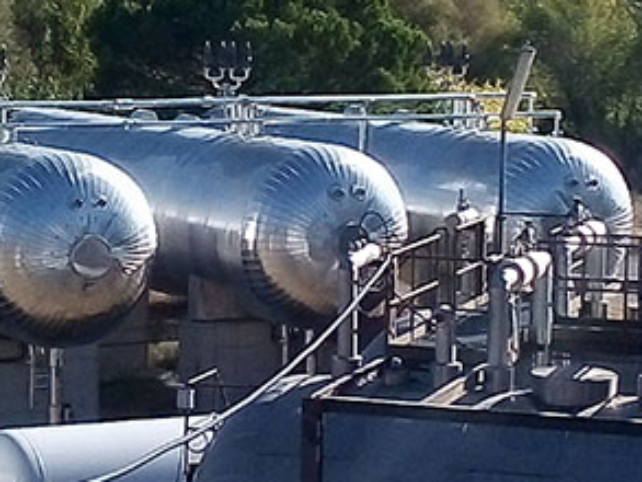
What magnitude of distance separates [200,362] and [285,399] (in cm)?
1542

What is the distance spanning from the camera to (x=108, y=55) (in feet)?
179

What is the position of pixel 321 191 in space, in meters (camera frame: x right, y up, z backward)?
(0.00, 0.65, -27.29)

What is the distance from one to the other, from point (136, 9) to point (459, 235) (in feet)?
129

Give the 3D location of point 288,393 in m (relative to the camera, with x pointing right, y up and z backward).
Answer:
(-0.22, -1.03, -13.97)

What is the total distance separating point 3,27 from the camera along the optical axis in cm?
6071

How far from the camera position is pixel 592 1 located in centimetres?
6480

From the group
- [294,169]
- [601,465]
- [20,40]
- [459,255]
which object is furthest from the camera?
[20,40]

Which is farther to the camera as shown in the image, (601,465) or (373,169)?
(373,169)

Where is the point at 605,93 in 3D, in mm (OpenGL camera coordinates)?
(8314, 4333, -60774)

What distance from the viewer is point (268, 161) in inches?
1101

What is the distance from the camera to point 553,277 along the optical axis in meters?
15.2

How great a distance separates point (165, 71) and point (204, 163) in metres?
25.7

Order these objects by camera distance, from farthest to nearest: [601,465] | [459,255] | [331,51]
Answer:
[331,51], [459,255], [601,465]

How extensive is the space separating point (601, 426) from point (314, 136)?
77.7 ft

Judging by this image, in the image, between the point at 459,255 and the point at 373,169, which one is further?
the point at 373,169

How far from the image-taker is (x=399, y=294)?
53.1 ft

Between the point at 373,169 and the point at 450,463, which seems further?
the point at 373,169

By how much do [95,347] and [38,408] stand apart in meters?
1.10

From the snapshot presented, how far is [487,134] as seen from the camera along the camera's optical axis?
32985 mm

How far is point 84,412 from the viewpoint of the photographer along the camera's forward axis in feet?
89.8

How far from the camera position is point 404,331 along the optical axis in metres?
15.0

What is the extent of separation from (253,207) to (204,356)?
274 centimetres
